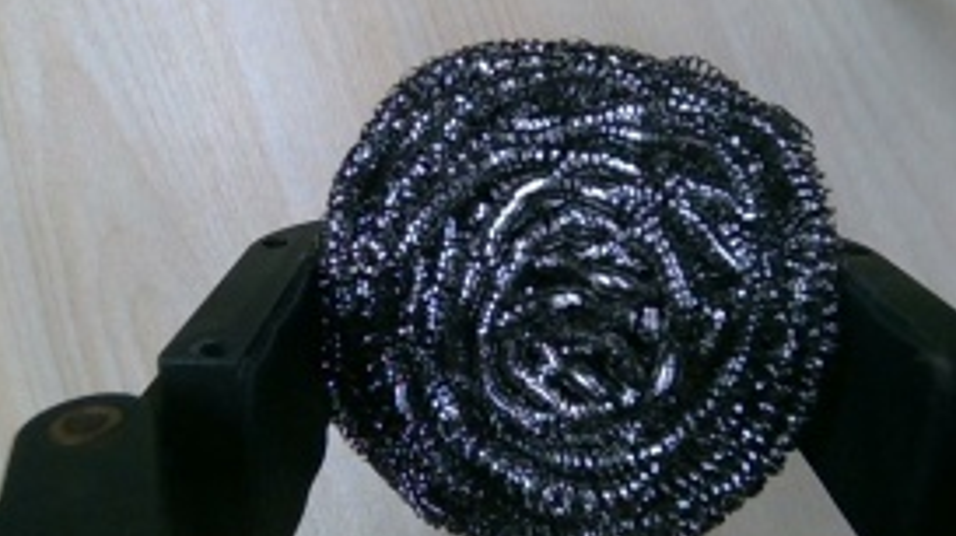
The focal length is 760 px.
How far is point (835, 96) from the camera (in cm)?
14.5
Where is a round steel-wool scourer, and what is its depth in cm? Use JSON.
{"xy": [579, 250], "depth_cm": 6.3}
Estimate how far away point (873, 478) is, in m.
0.072
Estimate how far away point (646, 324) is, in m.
0.062
